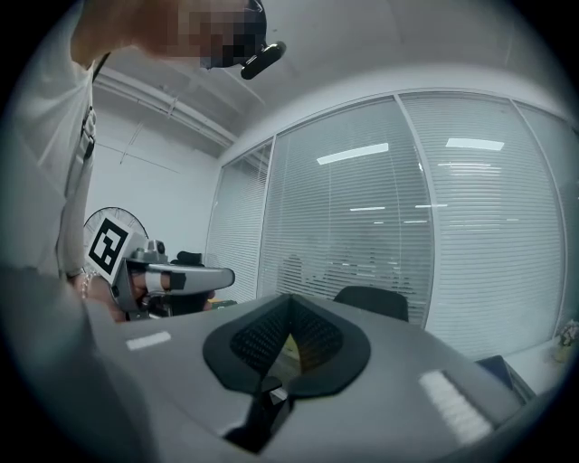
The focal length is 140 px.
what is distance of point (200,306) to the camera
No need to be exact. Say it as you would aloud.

fourteen centimetres

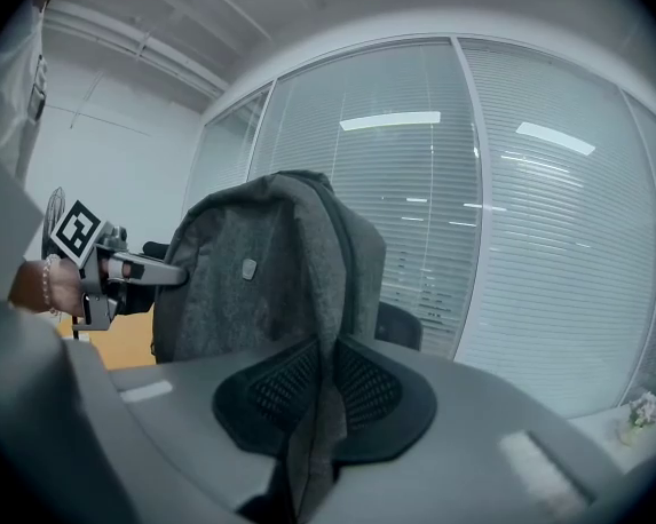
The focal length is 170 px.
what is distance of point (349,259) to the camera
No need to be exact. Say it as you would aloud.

eleven centimetres

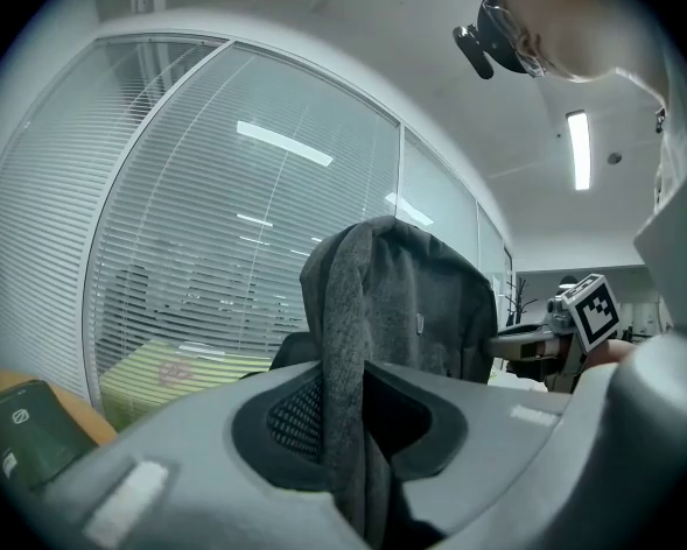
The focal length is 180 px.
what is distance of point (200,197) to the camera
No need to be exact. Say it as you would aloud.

forty-two centimetres

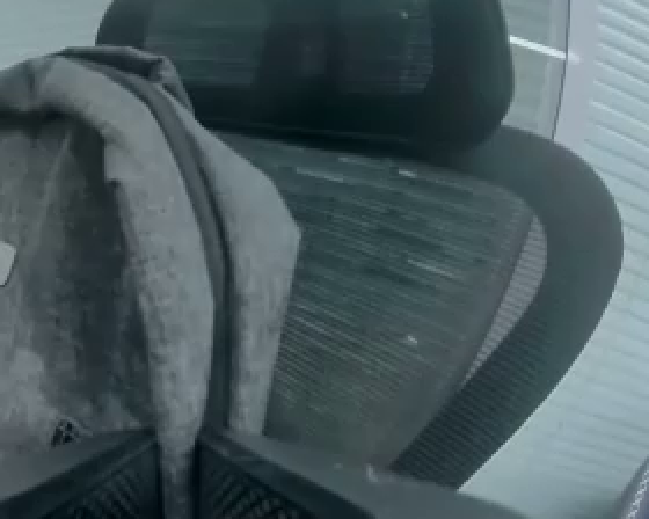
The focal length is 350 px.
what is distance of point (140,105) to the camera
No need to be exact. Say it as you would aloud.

eleven centimetres

